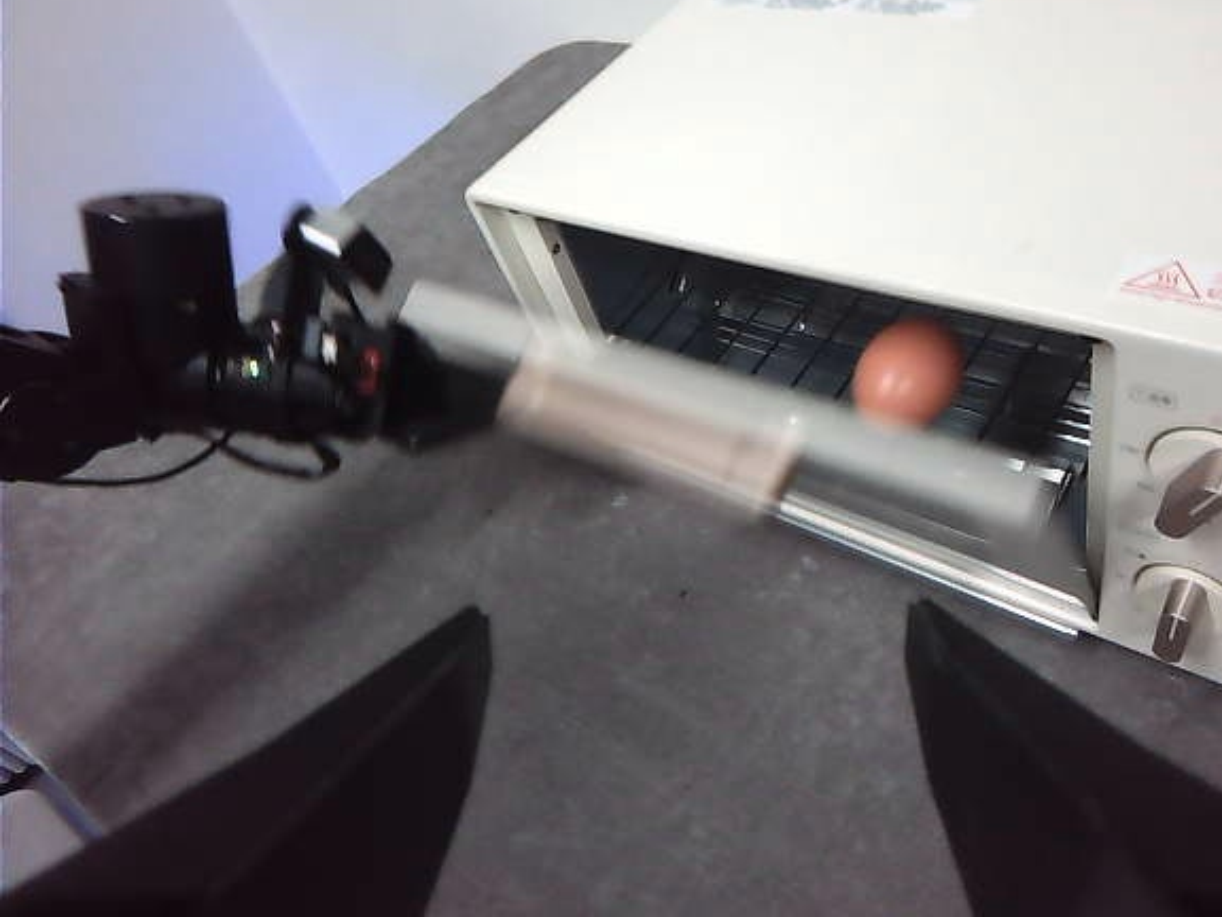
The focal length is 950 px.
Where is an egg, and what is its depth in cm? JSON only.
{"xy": [906, 374], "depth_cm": 42.7}
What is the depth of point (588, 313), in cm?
50.2
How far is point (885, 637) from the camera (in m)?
0.46
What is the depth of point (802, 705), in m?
0.44
